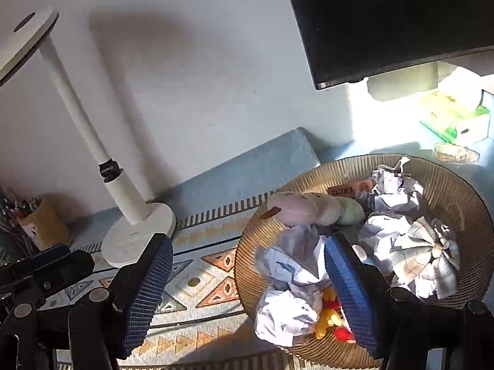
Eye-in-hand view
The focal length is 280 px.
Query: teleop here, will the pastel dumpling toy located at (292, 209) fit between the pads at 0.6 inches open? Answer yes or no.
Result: no
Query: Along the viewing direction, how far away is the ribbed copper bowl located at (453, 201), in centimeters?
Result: roughly 25.3 centimeters
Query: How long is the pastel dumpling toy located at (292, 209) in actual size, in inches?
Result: roughly 1.9 inches
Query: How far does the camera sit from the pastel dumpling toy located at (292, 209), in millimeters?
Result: roughly 250 millimeters
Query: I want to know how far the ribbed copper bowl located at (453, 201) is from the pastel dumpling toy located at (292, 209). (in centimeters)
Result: roughly 19.0 centimeters
